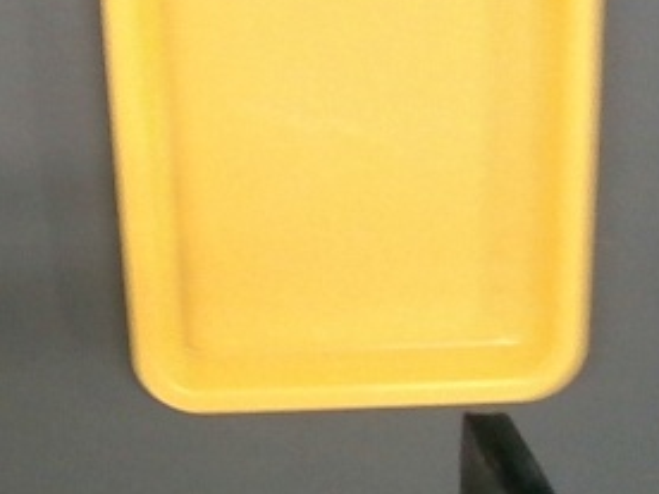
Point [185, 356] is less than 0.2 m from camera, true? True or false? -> false
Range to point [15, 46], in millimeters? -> 512 mm
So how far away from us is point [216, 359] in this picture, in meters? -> 0.589 m
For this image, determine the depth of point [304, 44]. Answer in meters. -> 0.522 m
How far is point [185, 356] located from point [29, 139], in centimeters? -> 16.5 cm
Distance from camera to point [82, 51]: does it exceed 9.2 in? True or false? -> true
